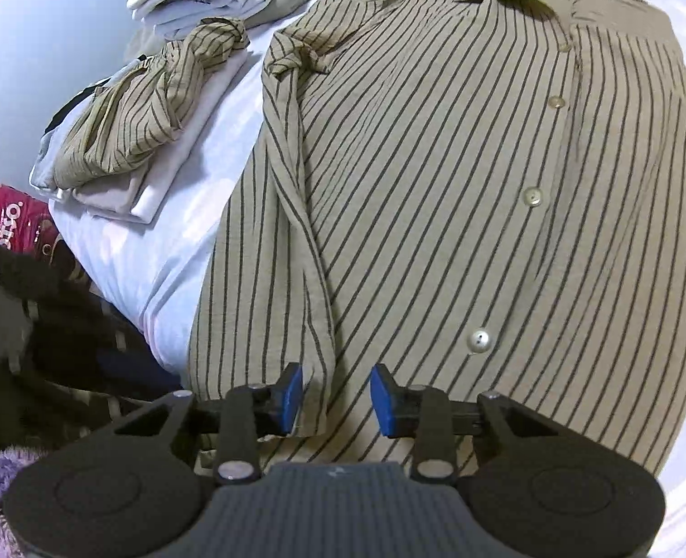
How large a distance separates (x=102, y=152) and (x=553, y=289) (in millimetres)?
415

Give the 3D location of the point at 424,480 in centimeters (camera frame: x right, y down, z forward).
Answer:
(1.5, 3.6, 5.3)

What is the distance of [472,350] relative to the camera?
0.175 metres

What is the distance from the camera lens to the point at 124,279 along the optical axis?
308 mm

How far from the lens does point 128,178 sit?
0.296 meters

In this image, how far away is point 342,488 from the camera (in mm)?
50

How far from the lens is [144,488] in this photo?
44 millimetres

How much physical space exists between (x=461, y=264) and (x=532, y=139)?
104mm

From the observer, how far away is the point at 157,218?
30.8cm

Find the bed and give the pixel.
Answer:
[130, 267]

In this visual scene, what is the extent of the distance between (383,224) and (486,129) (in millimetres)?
100

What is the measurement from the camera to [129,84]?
0.977 ft

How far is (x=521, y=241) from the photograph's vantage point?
7.13 inches

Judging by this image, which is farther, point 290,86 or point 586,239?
point 290,86

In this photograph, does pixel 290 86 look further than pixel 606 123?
Yes

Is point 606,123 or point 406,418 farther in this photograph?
point 606,123

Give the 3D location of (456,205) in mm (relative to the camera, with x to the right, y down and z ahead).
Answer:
(70, -45, 199)

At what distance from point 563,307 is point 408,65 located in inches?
8.84
